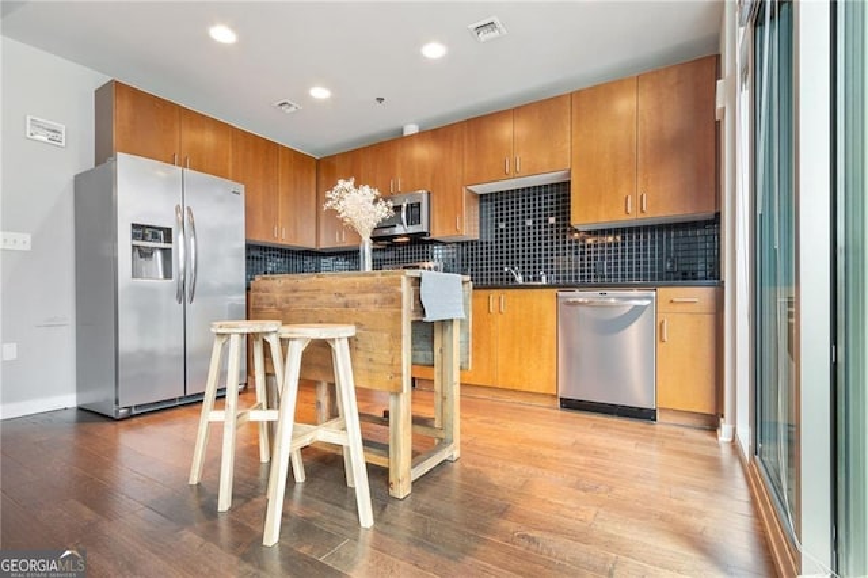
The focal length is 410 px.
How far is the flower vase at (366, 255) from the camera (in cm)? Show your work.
Edges: (366, 238), (366, 271)
Real span ≈ 15.6 cm
Span in the image = 271 - 238 = 33 px
Depth = focal length · real span / span in the image = 410 · 15.6 / 33 = 193.8 cm
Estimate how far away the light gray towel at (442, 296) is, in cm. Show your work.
Edges: (442, 272), (442, 320)
Real span ≈ 21.6 cm
Span in the image = 320 - 272 = 48 px
Depth = focal length · real span / span in the image = 410 · 21.6 / 48 = 184.5 cm
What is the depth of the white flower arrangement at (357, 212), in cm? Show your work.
Edges: (338, 180), (388, 219)
Real span ≈ 29.6 cm
Span in the image = √((388 - 338)² + (219 - 180)²) = 63 px
Depth = focal length · real span / span in the image = 410 · 29.6 / 63 = 192.6 cm
